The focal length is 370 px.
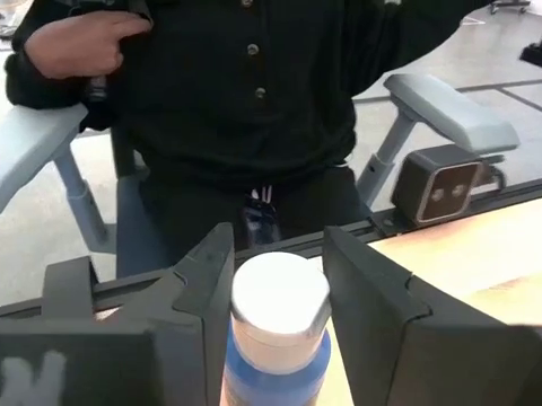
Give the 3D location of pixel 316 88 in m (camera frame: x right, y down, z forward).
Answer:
(0.071, -0.180, 0.581)

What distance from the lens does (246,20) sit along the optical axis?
0.465 m

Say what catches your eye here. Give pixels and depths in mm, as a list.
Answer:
- blue white-capped bottle (280, 327): 89 mm

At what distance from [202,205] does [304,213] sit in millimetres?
171

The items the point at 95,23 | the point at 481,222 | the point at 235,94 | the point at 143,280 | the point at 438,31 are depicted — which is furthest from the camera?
the point at 438,31

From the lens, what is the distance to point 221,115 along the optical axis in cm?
53.7

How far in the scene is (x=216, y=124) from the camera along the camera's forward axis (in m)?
0.548

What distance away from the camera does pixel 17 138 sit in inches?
17.50

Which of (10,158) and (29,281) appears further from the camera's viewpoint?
(29,281)

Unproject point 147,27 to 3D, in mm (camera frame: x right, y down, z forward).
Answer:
(-158, -223, 457)

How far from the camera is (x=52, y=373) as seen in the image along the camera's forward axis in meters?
0.033

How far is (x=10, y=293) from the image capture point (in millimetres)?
1029

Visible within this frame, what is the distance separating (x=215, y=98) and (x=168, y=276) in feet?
1.573

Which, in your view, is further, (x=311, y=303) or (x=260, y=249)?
(x=260, y=249)

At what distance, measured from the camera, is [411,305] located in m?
0.065

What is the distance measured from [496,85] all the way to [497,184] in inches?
120.71

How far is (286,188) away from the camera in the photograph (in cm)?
64.2

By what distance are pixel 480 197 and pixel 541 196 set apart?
0.180ft
